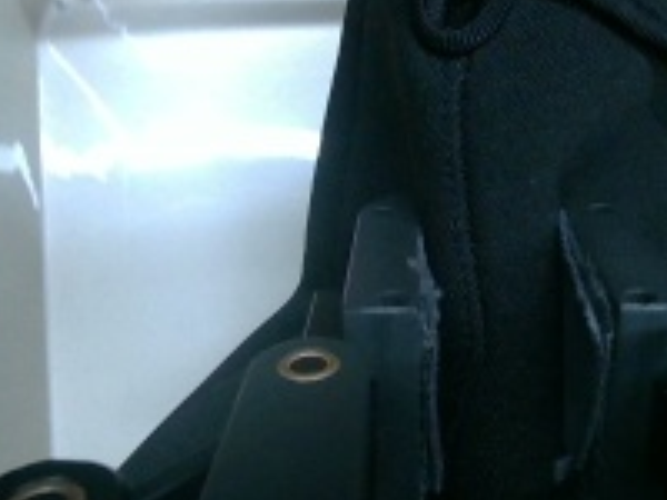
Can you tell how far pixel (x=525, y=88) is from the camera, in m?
Looking through the camera, pixel (x=525, y=88) is about 0.092 meters away.
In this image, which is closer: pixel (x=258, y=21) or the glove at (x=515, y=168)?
Of the glove at (x=515, y=168) and pixel (x=258, y=21), the one nearer the lens is the glove at (x=515, y=168).
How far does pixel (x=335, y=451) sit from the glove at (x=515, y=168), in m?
Going straight from the glove at (x=515, y=168) to pixel (x=335, y=451) covers 0.047 meters.
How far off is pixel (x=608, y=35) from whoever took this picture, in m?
Looking through the camera, pixel (x=608, y=35) is about 0.094 meters away.
